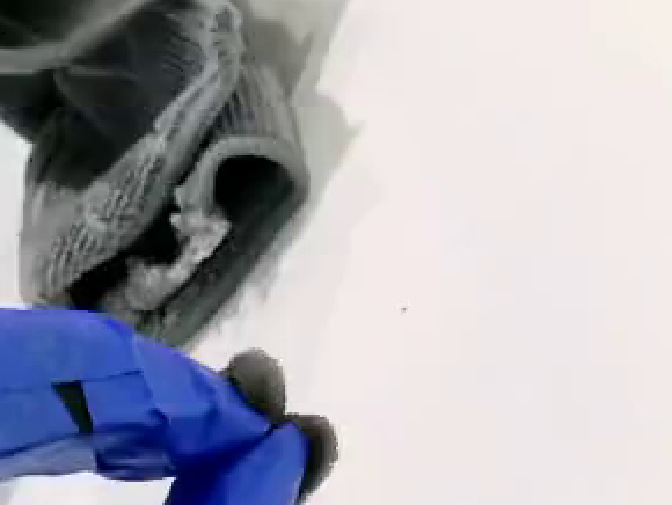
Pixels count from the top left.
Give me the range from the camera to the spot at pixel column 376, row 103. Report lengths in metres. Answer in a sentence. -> Measured from the camera, the spot at pixel column 376, row 103 is 0.247 metres away.
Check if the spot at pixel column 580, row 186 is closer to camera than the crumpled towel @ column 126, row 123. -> Yes.
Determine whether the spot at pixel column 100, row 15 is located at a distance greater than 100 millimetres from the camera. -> Yes.
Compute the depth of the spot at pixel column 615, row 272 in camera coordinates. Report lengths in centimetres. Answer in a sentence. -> The spot at pixel column 615, row 272 is at a depth of 16.7 centimetres.
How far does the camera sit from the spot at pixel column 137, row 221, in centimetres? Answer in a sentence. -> From the lens, the spot at pixel column 137, row 221 is about 25.7 centimetres away.
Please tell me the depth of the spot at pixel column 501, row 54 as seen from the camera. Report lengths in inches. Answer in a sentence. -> The spot at pixel column 501, row 54 appears at a camera distance of 8.5 inches.
